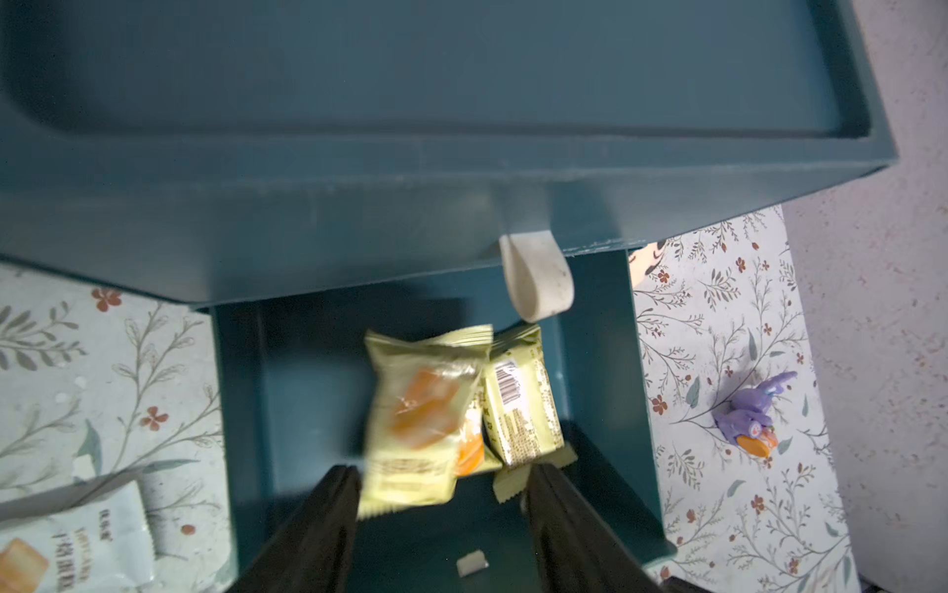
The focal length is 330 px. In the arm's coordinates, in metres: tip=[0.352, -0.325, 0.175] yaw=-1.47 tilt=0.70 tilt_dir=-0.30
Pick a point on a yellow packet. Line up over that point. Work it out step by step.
Yellow packet: pixel (417, 411)
Going straight down, the gripper lands at: (407, 431)
Offset right in the picture ≈ 0.005 m
Offset up in the picture ≈ 0.009 m
Picture right, in the arm's axes = (cos(yaw), sin(yaw)) = (cos(-1.47), sin(-1.47)) = (0.101, -0.995)
Picture up, in the arm's axes = (-sin(yaw), cos(yaw)) = (0.995, 0.101)
Move = offset right × picture right + offset up × picture up = 0.005 × (0.101, -0.995) + 0.009 × (0.995, 0.101) = (0.009, -0.004) m
New position = tip + move = (0.352, -0.325) + (0.009, -0.004) = (0.361, -0.329) m
Length of the move = √(0.009² + (-0.004)²) = 0.010 m
Lined up to begin with (within 0.02 m)? 0.010 < 0.02, so yes
